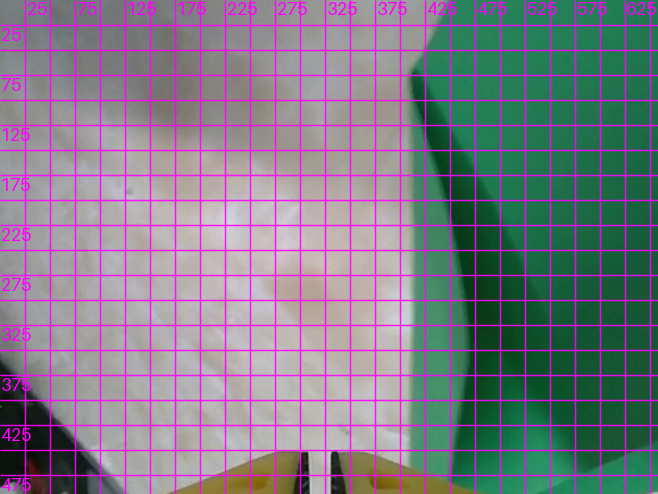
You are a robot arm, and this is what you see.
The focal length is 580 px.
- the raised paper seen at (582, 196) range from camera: 0.116 metres
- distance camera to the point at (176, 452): 0.265 metres
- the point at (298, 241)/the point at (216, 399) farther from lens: The point at (216, 399)
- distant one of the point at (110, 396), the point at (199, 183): The point at (110, 396)
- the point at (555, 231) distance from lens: 0.121 metres
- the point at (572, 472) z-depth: 0.128 metres
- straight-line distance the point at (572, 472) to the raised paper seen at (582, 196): 0.062 metres
